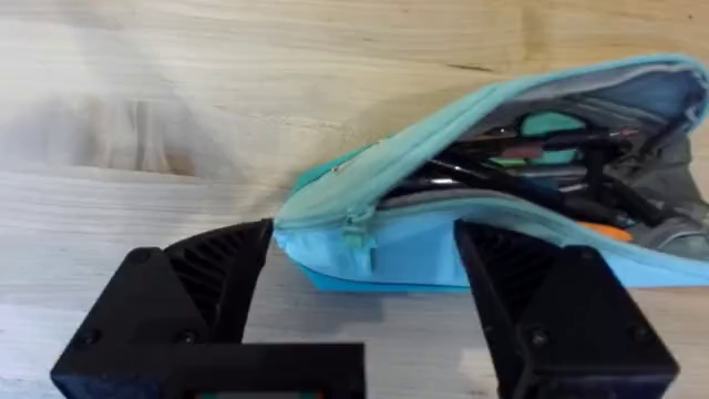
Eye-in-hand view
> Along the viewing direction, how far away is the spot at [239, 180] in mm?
I'd say 265 mm.
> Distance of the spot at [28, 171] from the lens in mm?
About 262 mm from the camera.
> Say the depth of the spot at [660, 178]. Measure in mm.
About 232 mm.
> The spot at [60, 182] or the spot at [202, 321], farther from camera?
The spot at [60, 182] is the farther one.
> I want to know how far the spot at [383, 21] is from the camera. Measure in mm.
272 mm, roughly.
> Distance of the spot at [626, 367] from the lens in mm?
Its depth is about 112 mm.
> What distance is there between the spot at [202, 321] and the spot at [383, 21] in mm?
Looks like 217 mm.
